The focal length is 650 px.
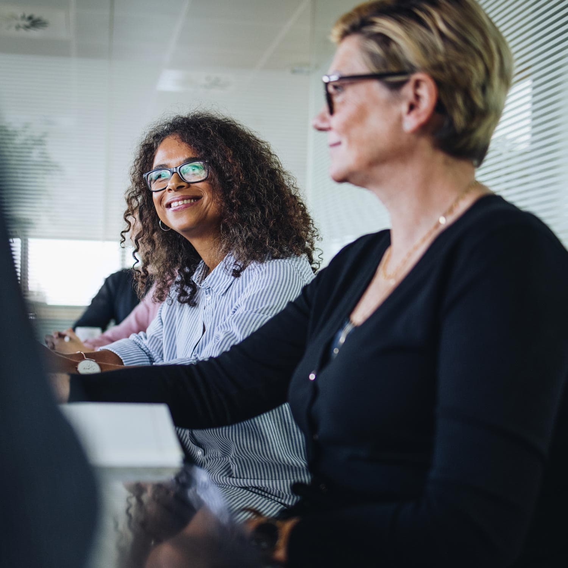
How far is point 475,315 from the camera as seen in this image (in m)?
0.67

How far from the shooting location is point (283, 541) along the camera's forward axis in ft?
2.09

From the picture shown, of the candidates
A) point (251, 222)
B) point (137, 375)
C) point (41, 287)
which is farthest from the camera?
point (251, 222)

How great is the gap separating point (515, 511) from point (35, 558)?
1.55ft

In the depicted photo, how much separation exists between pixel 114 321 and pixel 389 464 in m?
3.16

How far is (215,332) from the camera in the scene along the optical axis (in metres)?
1.53

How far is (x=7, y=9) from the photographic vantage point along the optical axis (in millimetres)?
5062

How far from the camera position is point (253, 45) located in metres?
5.60

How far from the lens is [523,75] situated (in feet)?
9.68

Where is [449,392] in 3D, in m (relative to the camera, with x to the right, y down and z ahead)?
(0.17, 0.11, 0.66)

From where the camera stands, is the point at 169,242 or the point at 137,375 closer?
the point at 137,375

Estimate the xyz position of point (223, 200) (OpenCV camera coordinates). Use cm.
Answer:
(-17, -24, 187)

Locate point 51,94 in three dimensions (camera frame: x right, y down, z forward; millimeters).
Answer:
(-2091, -1706, 5812)

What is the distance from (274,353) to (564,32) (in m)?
2.29

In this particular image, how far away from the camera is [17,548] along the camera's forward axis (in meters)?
0.33

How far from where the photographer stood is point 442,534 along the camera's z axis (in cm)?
62

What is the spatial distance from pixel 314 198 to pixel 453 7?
16.3 ft

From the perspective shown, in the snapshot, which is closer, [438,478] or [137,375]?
[438,478]

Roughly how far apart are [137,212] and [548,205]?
66.9 inches

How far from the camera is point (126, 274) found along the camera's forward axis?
3.53 meters

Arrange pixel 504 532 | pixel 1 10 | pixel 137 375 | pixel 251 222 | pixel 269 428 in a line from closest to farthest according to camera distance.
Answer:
pixel 504 532, pixel 137 375, pixel 269 428, pixel 251 222, pixel 1 10

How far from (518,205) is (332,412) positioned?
240 cm

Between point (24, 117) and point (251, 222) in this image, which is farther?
point (24, 117)
